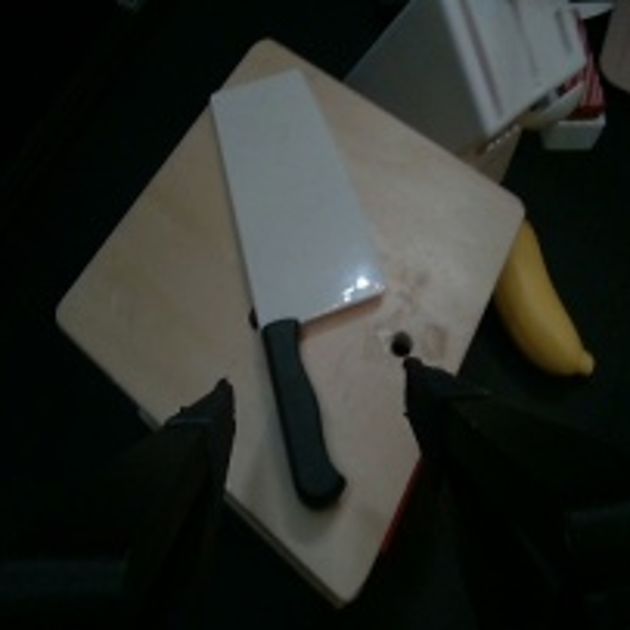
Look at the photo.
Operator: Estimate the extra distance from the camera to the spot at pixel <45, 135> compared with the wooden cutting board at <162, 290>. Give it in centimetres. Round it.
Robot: 18 centimetres
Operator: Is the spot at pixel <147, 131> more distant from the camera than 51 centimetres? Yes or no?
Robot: No
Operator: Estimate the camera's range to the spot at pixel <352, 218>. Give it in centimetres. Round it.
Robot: 20 centimetres
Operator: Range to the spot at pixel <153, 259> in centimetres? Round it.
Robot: 21 centimetres
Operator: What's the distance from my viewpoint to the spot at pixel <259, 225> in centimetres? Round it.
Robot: 20 centimetres
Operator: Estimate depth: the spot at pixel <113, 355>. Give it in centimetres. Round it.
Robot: 19 centimetres
